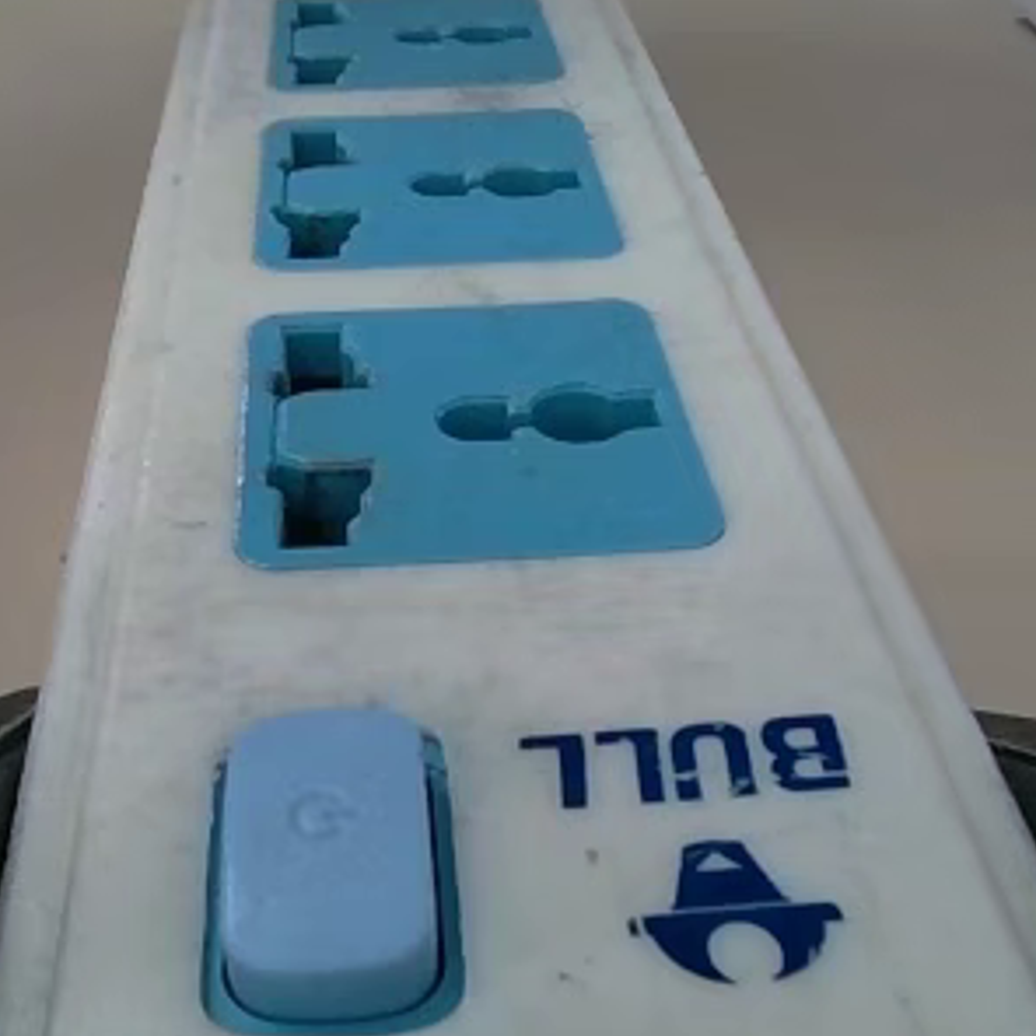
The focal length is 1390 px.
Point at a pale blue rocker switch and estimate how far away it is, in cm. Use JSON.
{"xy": [323, 862], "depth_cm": 6.6}
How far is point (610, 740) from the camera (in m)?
0.075
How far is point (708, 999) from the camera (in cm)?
6.4
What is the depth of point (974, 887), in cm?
6.7
